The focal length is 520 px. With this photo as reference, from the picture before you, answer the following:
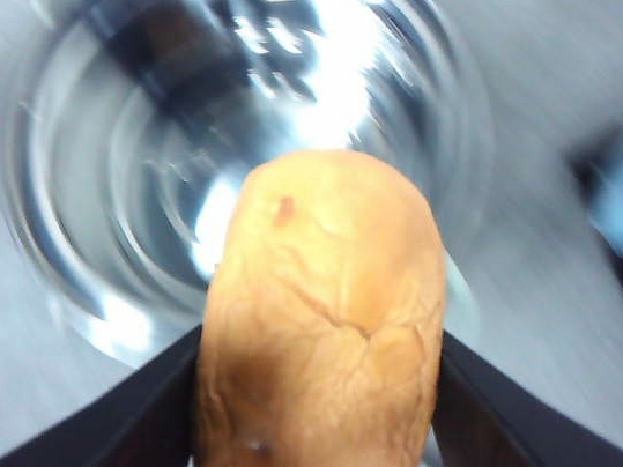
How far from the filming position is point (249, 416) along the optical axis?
3.79 inches

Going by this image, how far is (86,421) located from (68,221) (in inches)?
8.77

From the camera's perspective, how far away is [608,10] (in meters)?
0.397

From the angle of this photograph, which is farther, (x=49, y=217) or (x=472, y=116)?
(x=472, y=116)

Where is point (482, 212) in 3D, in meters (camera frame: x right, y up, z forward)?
(0.126, 0.016, 0.384)

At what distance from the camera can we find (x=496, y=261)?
1.249ft

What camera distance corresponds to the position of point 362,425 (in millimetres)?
96

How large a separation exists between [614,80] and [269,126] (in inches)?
10.28

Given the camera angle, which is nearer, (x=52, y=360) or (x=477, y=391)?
(x=477, y=391)

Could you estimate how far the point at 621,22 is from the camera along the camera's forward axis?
395mm

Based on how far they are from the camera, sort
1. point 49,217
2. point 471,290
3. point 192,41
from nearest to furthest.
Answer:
1. point 49,217
2. point 192,41
3. point 471,290

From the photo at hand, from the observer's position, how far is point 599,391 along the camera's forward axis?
370 mm

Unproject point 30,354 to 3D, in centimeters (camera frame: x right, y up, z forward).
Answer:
(-20.2, -8.7, 38.3)

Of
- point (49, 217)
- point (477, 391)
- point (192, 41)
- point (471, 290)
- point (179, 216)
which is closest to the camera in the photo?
point (477, 391)

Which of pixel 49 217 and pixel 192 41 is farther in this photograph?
pixel 192 41

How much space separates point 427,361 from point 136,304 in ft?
0.645

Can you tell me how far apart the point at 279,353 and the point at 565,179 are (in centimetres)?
35.2

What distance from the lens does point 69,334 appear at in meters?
0.384

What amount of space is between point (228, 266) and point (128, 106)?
26.7 centimetres

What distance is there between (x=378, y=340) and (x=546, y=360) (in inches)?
12.72

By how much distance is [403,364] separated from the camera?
0.322 feet

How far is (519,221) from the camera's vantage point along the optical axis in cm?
38.3

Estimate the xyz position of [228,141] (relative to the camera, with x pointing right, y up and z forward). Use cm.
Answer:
(-5.9, 6.5, 36.8)
